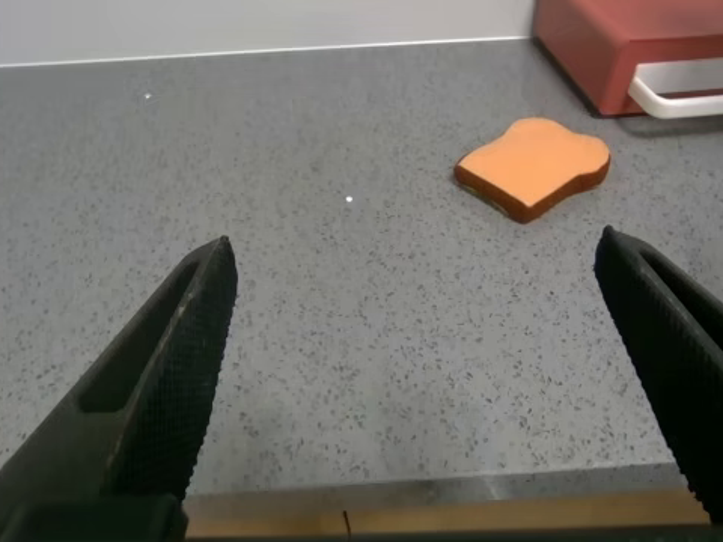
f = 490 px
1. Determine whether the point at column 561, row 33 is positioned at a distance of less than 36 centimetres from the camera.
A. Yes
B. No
B
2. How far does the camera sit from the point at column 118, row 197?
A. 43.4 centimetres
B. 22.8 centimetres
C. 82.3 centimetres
A
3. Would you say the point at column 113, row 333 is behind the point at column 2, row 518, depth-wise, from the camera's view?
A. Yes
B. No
A
